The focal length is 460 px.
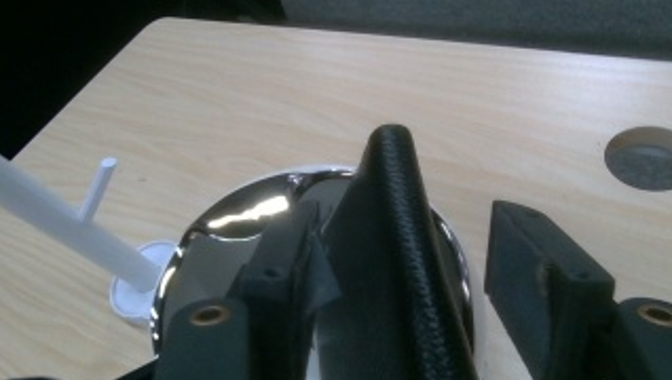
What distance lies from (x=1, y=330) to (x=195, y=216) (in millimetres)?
170

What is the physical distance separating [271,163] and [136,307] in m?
0.14

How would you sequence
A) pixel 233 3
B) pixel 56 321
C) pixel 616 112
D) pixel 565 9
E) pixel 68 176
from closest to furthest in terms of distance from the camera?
pixel 616 112 < pixel 56 321 < pixel 68 176 < pixel 565 9 < pixel 233 3

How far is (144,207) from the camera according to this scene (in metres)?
0.38

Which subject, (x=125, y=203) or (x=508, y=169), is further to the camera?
(x=125, y=203)

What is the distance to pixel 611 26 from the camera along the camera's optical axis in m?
1.12

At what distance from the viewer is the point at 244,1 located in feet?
4.64

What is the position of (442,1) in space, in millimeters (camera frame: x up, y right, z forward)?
(549, 313, 1335)

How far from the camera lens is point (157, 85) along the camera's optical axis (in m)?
0.47

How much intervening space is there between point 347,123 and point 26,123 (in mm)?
864

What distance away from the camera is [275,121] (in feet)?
1.26

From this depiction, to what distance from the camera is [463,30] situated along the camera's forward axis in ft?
4.46

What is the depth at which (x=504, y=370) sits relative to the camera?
22.6 centimetres

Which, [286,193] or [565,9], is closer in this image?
[286,193]

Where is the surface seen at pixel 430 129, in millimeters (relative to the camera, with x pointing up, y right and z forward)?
(43, 68, 329)

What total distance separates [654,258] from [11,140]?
107.1cm

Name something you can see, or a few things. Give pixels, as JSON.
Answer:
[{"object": "black leather wallet", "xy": [398, 300]}]

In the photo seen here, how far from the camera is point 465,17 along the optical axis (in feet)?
4.36
